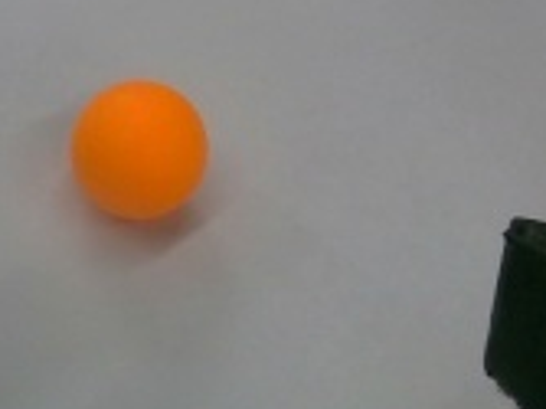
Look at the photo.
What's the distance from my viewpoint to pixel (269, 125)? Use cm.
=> 25.5
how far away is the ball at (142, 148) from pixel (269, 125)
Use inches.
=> 2.9
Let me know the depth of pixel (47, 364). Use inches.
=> 7.1
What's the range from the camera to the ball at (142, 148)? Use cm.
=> 19.0
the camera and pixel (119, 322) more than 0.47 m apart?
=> no
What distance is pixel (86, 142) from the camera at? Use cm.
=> 19.1
